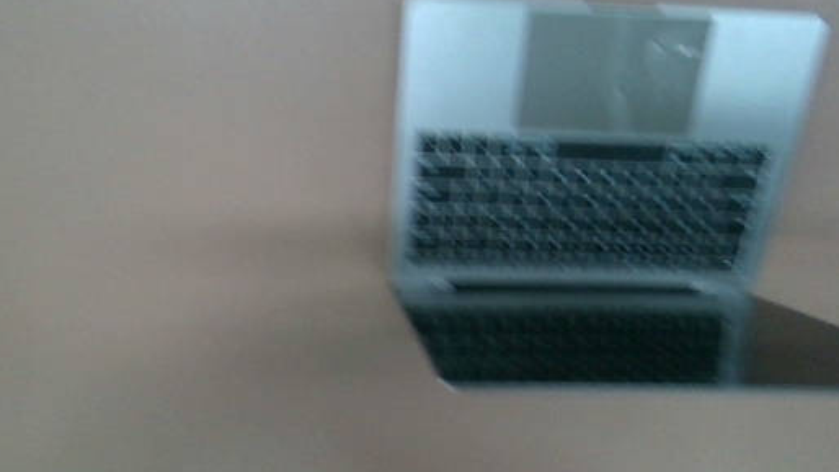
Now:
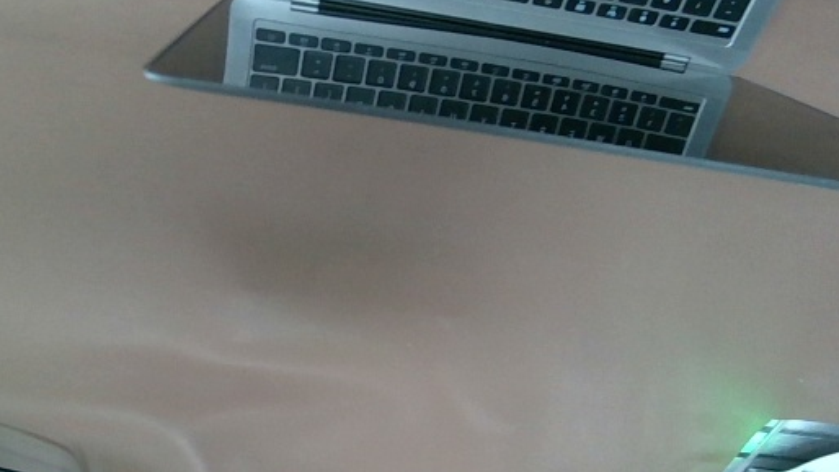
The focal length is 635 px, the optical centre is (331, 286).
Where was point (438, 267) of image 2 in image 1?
[552, 459]
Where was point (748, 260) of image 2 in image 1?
[794, 418]
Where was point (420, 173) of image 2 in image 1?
[530, 390]
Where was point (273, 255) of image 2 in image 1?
[421, 469]
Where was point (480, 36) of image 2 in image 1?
[563, 292]
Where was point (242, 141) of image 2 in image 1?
[396, 385]
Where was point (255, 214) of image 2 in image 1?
[406, 439]
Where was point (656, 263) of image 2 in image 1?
[723, 431]
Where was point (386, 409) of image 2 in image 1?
out of view
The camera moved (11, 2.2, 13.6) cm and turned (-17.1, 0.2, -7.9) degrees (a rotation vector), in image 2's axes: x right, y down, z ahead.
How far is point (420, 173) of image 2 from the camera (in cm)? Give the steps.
Match in image 1: (530, 390)
Lens distortion: small
Corrected for the turn = (530, 390) rotated by (17.1, -0.2, 7.9) degrees = (523, 226)
Disparity in x = 523 - 420 = 103 px
Pixels from centre = 523 - 331 = 192 px
Depth = (focal length × move right - pixels from centre × move ahead) / disparity = (635 × 11 - 192 × 13.6) / 103 = (6985 - 2611.2) / 103 = 4373.8 / 103 = 42.5 cm
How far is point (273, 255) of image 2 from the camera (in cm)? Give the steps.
Match in image 1: (421, 469)
Lens distortion: small
Corrected for the turn = (421, 469) rotated by (17.1, -0.2, 7.9) degrees = (403, 285)
Disparity in x = 403 - 273 = 130 px
Pixels from centre = 403 - 331 = 72 px
Depth = (focal length × move right - pixels from centre × move ahead) / disparity = (635 × 11 - 72 × 13.6) / 130 = (6985 - 979.2) / 130 = 6005.8 / 130 = 46.2 cm
